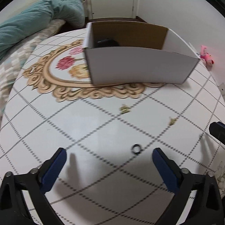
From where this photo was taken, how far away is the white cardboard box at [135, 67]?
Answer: Close to 14.0 centimeters.
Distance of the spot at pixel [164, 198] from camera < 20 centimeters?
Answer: Yes
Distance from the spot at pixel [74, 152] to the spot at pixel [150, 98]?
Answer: Best guess: 13.7 centimeters.
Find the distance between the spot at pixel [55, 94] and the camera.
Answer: About 16.2 centimeters.
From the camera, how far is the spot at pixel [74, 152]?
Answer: Around 12.5 centimeters.
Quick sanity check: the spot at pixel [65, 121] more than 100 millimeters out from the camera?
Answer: Yes
